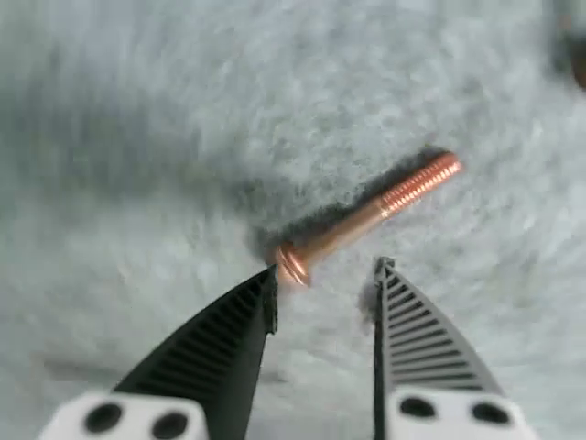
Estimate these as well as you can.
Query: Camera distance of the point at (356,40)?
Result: 12.1 centimeters
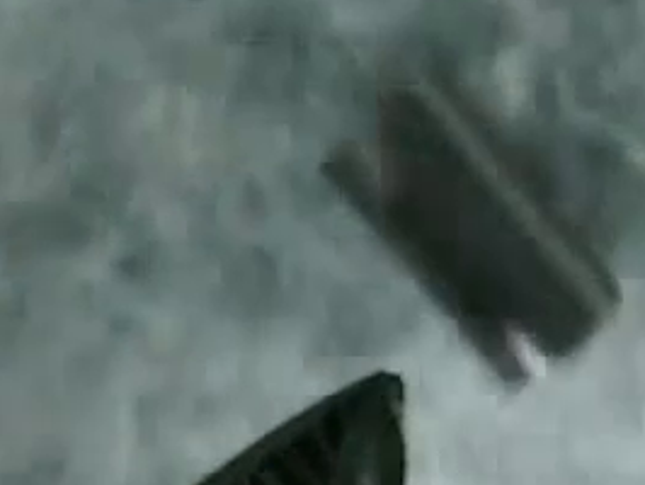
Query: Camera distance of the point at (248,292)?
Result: 13.4 centimeters
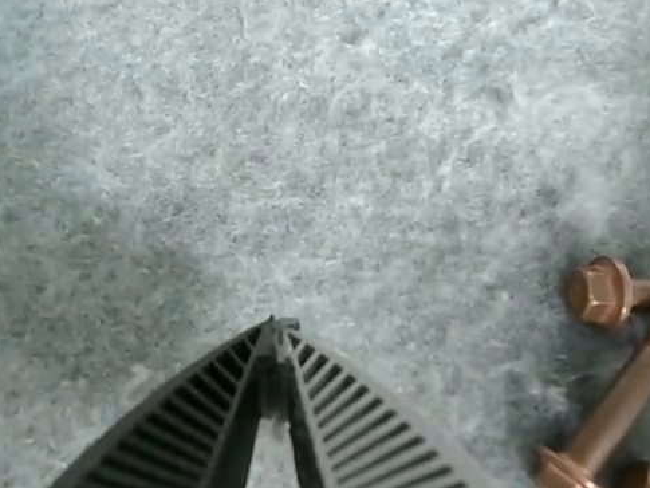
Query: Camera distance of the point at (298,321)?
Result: 16.5 centimeters
